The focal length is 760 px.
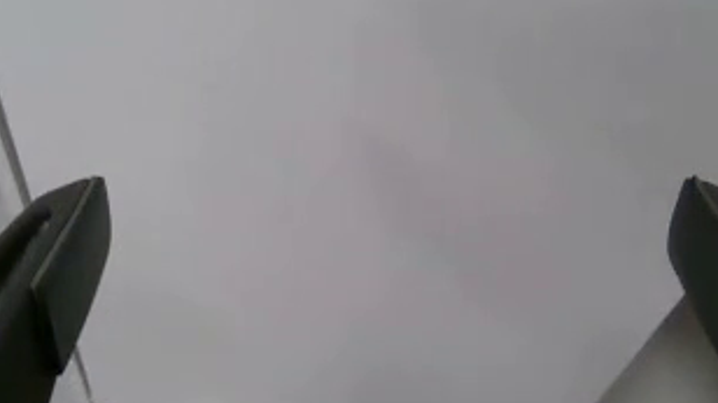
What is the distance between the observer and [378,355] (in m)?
0.367

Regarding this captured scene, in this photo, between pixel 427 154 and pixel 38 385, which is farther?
pixel 427 154

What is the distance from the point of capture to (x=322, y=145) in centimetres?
28.0

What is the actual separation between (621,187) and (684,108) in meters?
0.036

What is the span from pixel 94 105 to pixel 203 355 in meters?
0.169

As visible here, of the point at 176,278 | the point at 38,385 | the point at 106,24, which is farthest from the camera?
the point at 176,278

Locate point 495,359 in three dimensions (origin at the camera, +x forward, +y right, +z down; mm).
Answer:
(342, 62, 72)

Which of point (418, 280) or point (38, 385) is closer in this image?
point (38, 385)

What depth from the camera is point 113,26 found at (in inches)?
10.58

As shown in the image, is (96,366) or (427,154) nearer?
(427,154)

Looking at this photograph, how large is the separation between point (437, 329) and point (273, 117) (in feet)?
0.412

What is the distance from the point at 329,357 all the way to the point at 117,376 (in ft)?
0.526

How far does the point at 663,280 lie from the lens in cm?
27.8

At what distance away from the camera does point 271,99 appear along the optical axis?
10.70 inches

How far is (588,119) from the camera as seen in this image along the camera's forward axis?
24.1 cm

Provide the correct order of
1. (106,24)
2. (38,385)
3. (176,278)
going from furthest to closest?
(176,278)
(106,24)
(38,385)

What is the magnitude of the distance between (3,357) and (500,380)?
0.968 ft

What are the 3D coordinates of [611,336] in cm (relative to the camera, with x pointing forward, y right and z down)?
(30.8, 10.3, 5.5)

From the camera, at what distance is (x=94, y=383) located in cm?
47.5

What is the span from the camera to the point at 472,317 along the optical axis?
326mm

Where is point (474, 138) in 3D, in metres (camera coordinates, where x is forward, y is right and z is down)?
(0.259, 0.039, -0.021)

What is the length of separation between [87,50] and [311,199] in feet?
0.329

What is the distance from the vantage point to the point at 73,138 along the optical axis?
1.038 feet
